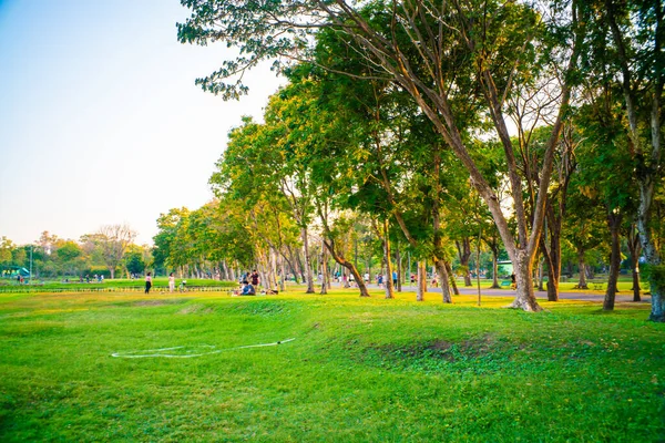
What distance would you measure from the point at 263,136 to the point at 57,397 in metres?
21.9

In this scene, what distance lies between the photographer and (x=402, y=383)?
7.82 metres

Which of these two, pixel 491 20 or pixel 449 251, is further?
pixel 449 251

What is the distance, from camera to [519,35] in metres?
16.8

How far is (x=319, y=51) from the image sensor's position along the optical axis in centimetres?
1884

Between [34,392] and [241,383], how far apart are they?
11.1 ft

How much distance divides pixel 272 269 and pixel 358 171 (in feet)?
71.1

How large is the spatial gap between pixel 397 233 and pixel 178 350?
13.0m

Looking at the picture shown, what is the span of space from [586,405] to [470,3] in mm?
12924

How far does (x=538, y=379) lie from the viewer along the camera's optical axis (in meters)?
7.02

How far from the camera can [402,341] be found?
1009cm

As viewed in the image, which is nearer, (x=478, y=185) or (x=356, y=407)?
(x=356, y=407)

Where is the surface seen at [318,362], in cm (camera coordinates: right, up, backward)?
(-29, -295, -997)

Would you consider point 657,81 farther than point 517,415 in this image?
Yes

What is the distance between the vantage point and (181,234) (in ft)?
217

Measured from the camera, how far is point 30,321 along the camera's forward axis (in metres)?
18.7

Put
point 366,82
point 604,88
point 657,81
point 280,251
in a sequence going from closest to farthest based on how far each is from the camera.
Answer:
point 657,81, point 604,88, point 366,82, point 280,251

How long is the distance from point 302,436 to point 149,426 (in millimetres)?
2188

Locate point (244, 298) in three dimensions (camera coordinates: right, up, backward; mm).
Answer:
(-5037, -4403, -27266)

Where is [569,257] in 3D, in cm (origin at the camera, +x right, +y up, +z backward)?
(2527, -385, -5094)

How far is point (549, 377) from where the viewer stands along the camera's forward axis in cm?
704

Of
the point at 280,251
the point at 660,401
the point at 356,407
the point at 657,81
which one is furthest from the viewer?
the point at 280,251

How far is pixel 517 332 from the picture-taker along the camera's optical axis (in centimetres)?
930
